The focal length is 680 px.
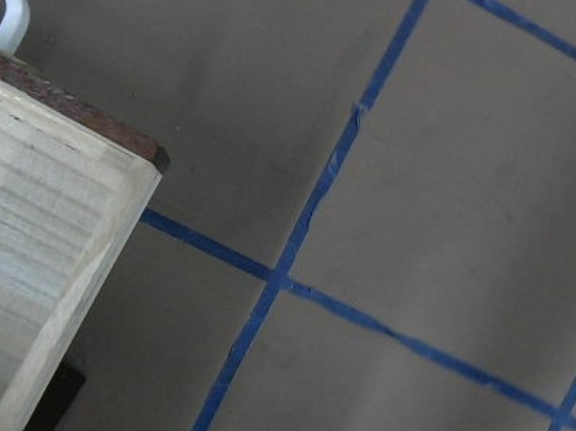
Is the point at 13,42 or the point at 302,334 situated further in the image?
the point at 302,334

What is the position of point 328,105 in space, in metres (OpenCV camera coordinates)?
(0.028, -0.076, 0.472)

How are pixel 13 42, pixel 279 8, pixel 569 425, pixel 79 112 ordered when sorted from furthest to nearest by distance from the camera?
pixel 569 425 > pixel 279 8 > pixel 13 42 > pixel 79 112

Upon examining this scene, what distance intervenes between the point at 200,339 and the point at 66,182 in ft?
0.580

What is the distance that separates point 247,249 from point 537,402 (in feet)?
0.800

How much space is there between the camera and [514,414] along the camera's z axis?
498 millimetres

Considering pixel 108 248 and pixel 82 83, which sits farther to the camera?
pixel 82 83

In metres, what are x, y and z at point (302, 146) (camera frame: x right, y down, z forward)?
(0.010, -0.048, 0.472)

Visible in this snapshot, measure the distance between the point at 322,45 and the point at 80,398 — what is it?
295 mm

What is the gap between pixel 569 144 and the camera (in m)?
0.490

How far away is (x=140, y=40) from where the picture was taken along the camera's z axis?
0.457 meters

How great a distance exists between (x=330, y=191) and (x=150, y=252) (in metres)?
0.131

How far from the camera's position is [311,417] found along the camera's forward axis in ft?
1.586

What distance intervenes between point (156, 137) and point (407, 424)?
0.272 m

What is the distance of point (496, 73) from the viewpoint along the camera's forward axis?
48.2 cm

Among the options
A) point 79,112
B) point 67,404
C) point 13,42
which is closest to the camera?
point 79,112

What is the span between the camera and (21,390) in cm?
29.1

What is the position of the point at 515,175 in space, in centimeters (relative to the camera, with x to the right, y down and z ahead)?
(16.4, -2.9, 48.7)

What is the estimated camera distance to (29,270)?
34.0 centimetres

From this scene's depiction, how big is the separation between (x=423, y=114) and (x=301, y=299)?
0.513 feet

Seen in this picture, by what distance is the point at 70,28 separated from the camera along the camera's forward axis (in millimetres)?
453

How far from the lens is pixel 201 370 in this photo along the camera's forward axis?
1.556 feet

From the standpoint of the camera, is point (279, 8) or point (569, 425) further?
point (569, 425)
